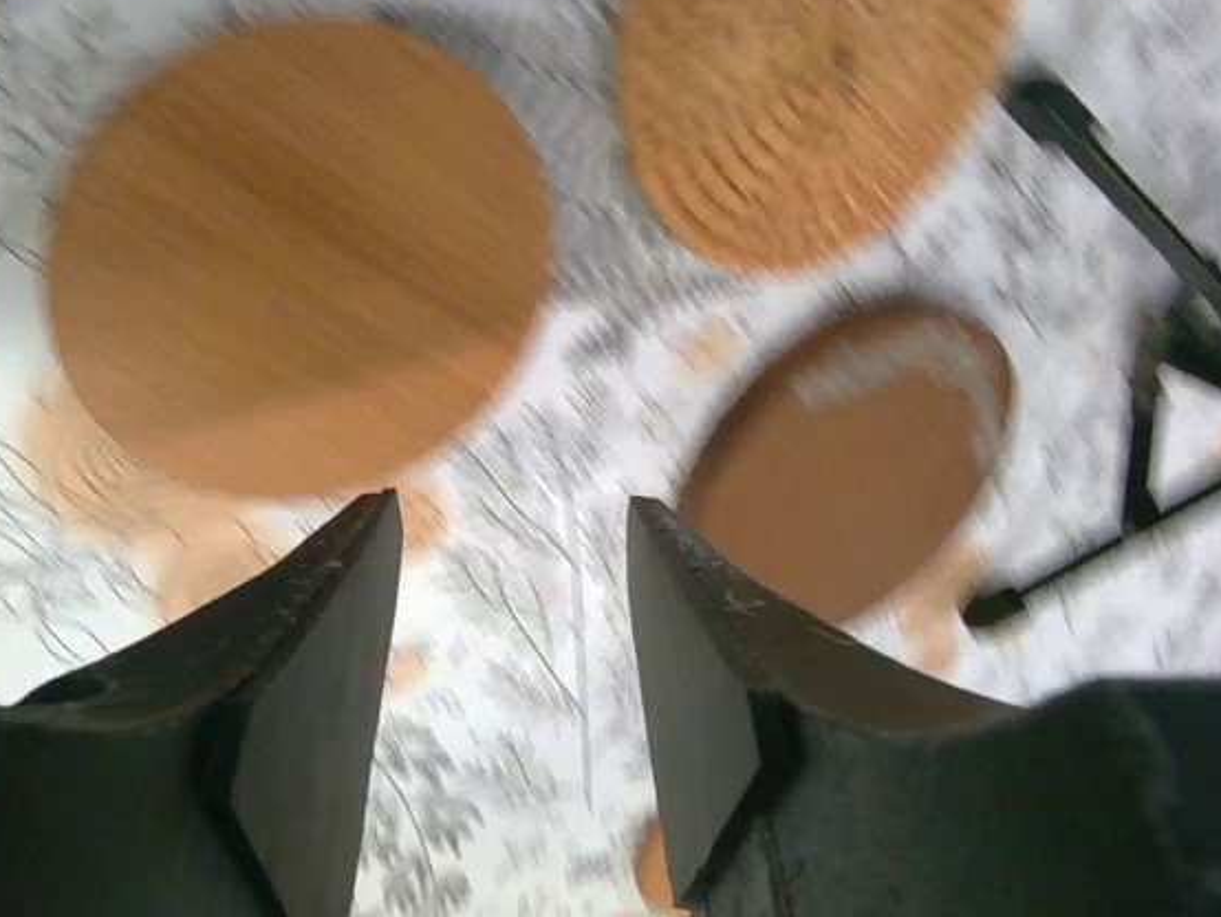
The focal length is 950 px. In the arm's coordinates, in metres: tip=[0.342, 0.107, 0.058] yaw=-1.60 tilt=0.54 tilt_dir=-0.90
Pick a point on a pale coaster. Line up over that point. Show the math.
Pale coaster: pixel (298, 256)
Where the gripper would land: (415, 390)
Error right in the picture ≈ -0.019 m
Error up in the picture ≈ 0.030 m
Picture right, in the arm's axes = (cos(yaw), sin(yaw)) = (cos(-1.60), sin(-1.60)) = (-0.029, -1.000)
Picture up, in the arm's axes = (-sin(yaw), cos(yaw)) = (1.000, -0.029)
Move = error right × picture right + error up × picture up = -0.019 × (-0.029, -1.000) + 0.030 × (1.000, -0.029) = (0.031, 0.018) m
New position = tip + move = (0.342, 0.107) + (0.031, 0.018) = (0.373, 0.125) m
Distance to move = √(0.031² + 0.018²) = 0.036 m
Lined up before moving (within 0.02 m)? 0.036 ≥ 0.02, so no
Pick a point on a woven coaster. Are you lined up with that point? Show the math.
Woven coaster: pixel (820, 58)
Where the gripper would land: (415, 390)
Error right in the picture ≈ 0.088 m
Error up in the picture ≈ 0.055 m
Picture right, in the arm's axes = (cos(yaw), sin(yaw)) = (cos(-1.60), sin(-1.60)) = (-0.029, -1.000)
Picture up, in the arm's axes = (-sin(yaw), cos(yaw)) = (1.000, -0.029)
Move = error right × picture right + error up × picture up = 0.088 × (-0.029, -1.000) + 0.055 × (1.000, -0.029) = (0.052, -0.090) m
New position = tip + move = (0.342, 0.107) + (0.052, -0.090) = (0.394, 0.017) m
Distance to move = √(0.052² + (-0.090)²) = 0.104 m
Lined up (within 0.02 m)? 0.104 ≥ 0.02, so no
